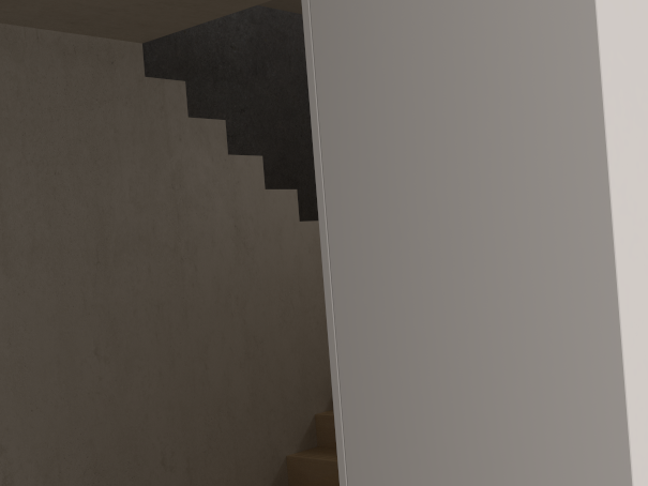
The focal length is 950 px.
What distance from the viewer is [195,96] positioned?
19.2 feet

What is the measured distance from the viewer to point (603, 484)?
4.83 feet

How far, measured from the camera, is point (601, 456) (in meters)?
1.47

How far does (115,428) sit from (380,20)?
3.04 metres

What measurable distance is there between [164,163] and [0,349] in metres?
1.22

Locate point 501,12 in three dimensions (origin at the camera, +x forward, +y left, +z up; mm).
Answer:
(1560, -291, 377)

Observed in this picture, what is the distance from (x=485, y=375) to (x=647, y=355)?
26 centimetres

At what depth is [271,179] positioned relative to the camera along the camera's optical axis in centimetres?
630

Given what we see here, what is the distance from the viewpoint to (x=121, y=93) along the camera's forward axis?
4.45 metres

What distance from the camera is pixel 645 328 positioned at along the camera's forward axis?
1511mm

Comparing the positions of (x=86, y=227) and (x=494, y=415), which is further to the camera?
(x=86, y=227)

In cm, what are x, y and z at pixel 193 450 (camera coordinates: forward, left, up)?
(462, 64, -101)

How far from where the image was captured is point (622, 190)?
4.86ft

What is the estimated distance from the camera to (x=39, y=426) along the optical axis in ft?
13.2

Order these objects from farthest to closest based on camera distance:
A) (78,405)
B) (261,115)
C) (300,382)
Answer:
(261,115), (300,382), (78,405)

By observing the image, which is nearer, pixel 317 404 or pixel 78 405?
pixel 78 405

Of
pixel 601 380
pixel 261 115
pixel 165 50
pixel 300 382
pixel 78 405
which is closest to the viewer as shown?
pixel 601 380

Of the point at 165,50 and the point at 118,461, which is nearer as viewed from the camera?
the point at 118,461

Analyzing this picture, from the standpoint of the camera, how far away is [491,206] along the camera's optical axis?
5.21 ft

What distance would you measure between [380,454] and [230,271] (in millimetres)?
3185

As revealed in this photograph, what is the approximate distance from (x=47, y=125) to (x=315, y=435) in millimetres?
2263

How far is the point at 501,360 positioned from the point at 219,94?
465 cm

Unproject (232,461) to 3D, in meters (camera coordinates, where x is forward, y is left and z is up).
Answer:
(4.81, 0.46, -1.11)
